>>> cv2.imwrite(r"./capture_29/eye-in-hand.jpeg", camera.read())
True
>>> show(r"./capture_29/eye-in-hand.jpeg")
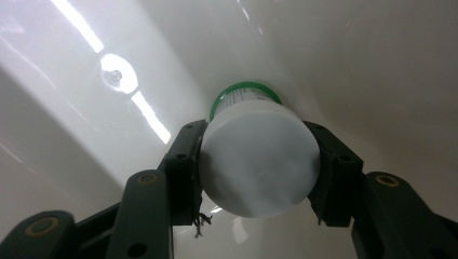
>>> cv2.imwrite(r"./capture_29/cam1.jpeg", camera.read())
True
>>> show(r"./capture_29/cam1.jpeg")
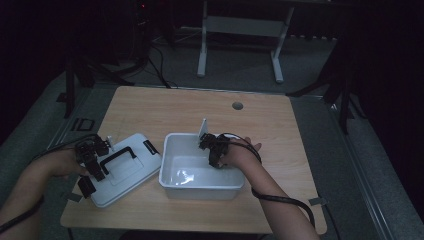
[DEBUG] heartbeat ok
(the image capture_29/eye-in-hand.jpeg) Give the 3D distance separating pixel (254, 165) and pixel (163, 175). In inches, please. 1.2 inches.
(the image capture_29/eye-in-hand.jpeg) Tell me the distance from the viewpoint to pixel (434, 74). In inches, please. 5.8 inches.
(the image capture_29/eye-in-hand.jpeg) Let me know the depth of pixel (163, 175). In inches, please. 2.8 inches.
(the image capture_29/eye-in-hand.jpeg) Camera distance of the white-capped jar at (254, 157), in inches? 3.1 inches.
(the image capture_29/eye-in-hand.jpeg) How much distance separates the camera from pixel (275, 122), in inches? 3.0 inches.
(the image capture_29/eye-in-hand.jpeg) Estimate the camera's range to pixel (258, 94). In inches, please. 4.5 inches.
